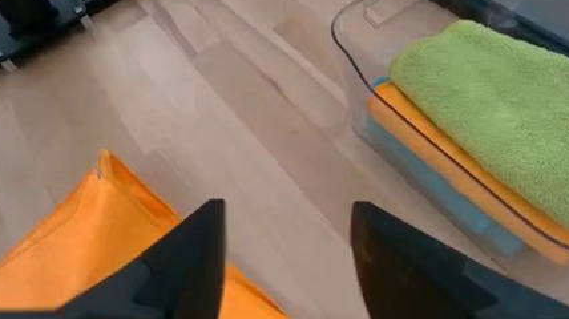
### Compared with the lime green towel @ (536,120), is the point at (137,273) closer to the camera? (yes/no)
Yes.

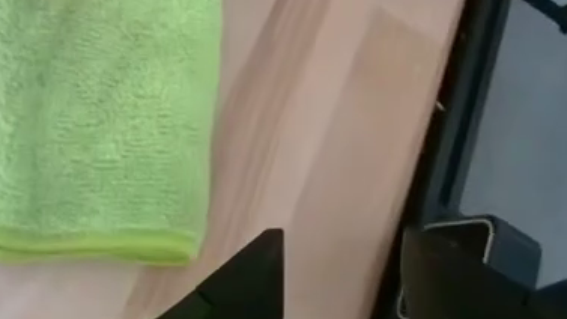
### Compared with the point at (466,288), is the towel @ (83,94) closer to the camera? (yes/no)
No.

